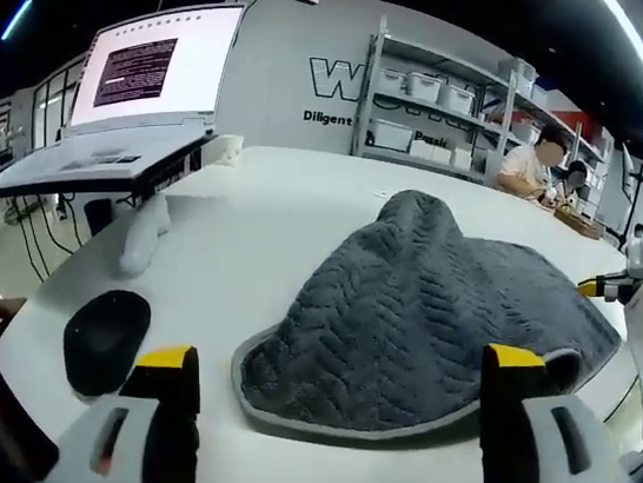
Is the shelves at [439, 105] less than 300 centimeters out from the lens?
Yep.
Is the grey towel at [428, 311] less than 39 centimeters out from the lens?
Yep.
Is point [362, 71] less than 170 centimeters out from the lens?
Nope.
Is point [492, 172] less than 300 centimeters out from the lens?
Yep.
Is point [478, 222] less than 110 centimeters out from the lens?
Yep.
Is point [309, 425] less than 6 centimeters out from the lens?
Nope.
